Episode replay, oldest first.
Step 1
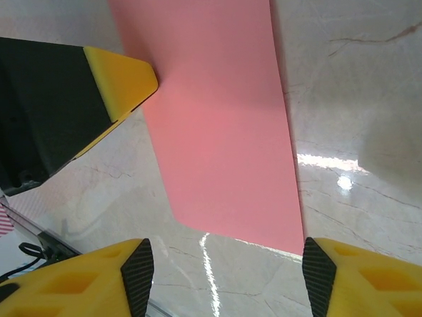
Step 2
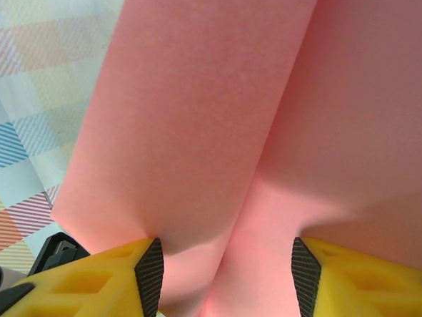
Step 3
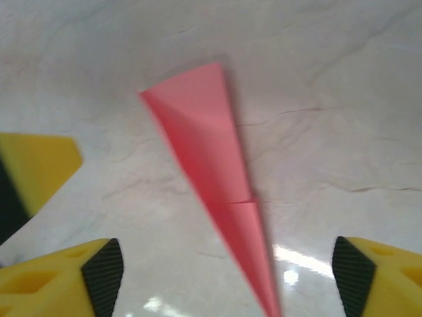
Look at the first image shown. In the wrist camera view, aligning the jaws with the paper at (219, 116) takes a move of 0 cm to the left and 2 cm up.
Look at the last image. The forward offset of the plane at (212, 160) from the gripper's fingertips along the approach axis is 12 cm.
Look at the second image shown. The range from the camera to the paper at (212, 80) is 8 cm.
